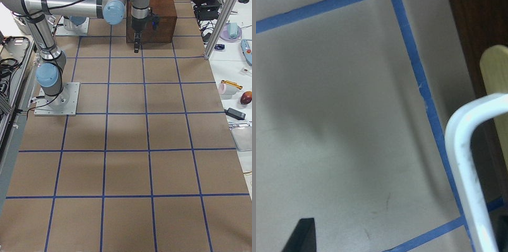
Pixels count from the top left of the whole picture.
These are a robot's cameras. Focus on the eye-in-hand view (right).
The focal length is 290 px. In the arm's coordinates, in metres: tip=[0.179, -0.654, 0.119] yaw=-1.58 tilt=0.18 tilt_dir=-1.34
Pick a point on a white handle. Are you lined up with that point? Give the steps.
White handle: at (466, 167)
Spot straight below the gripper: (371, 169)
Gap right in the picture ≈ 0.036 m
Gap up in the picture ≈ 0.029 m
Picture right, in the arm's axes = (cos(yaw), sin(yaw)) = (cos(-1.58), sin(-1.58)) = (-0.009, -1.000)
Picture up, in the arm's axes = (-sin(yaw), cos(yaw)) = (1.000, -0.009)
Move = gap right · picture right + gap up · picture up = 0.036 · (-0.009, -1.000) + 0.029 · (1.000, -0.009) = (0.029, -0.036) m
Target = tip + move = (0.179, -0.654) + (0.029, -0.036) = (0.208, -0.690) m
Length of the move = √(0.029² + (-0.036)²) = 0.046 m
Lined up (within 0.02 m)? 0.046 ≥ 0.02, so no
